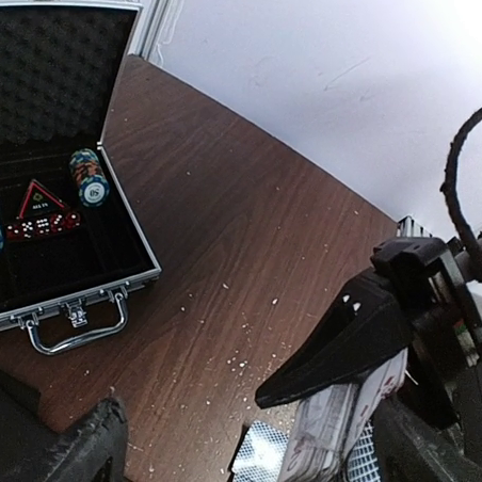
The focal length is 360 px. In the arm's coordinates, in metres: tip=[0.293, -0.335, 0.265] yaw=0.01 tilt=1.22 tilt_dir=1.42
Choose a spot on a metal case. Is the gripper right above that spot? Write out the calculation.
Metal case: pixel (27, 317)
Where the gripper would land: (140, 473)
Offset right in the image ≈ -0.131 m
Offset up in the image ≈ 0.111 m
Image right, in the arm's axes = (cos(yaw), sin(yaw)) = (cos(0.01), sin(0.01)) = (1.000, 0.010)
Image up, in the arm's axes = (-sin(yaw), cos(yaw)) = (-0.010, 1.000)
Move = offset right * image right + offset up * image up = -0.131 * (1.000, 0.010) + 0.111 * (-0.010, 1.000) = (-0.132, 0.110) m
Goal = tip + move = (0.293, -0.335) + (-0.132, 0.110) = (0.161, -0.225) m
Length of the move = sqrt((-0.132)^2 + 0.110^2) = 0.172 m
Lined up (within 0.02 m)? 0.172 >= 0.02, so no
